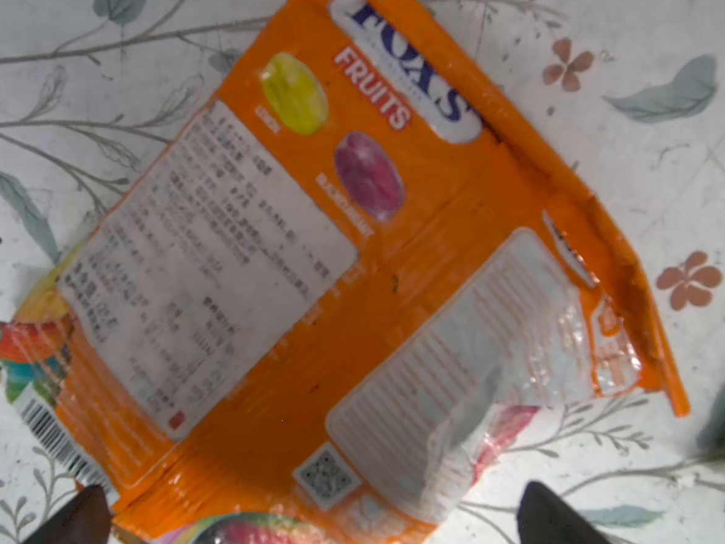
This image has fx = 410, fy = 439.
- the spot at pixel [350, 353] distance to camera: 8.8 cm
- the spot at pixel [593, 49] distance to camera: 11.6 cm
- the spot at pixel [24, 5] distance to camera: 10.0 cm
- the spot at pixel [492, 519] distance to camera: 14.4 cm
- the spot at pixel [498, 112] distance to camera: 9.5 cm
